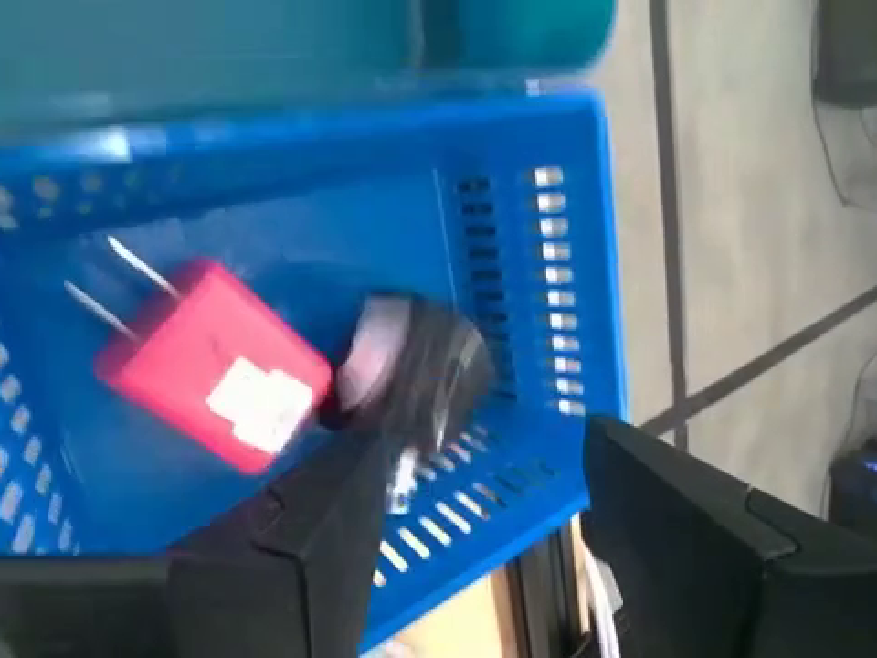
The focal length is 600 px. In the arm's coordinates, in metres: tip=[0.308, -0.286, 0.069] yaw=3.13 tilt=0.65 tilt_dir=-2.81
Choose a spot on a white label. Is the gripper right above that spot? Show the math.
White label: at (262, 404)
Where the gripper would land: (345, 376)
Error right in the picture ≈ -0.026 m
Error up in the picture ≈ 0.000 m
Picture right, in the arm's axes = (cos(yaw), sin(yaw)) = (cos(3.13), sin(3.13)) = (-1.000, 0.012)
Picture up, in the arm's axes = (-sin(yaw), cos(yaw)) = (-0.012, -1.000)
Move = error right * picture right + error up * picture up = -0.026 * (-1.000, 0.012) + 0.000 * (-0.012, -1.000) = (0.026, 0.000) m
New position = tip + move = (0.308, -0.286) + (0.026, 0.000) = (0.334, -0.286) m
Length of the move = sqrt(0.026^2 + 0.000^2) = 0.026 m
Lined up (within 0.02 m)? 0.026 >= 0.02, so no
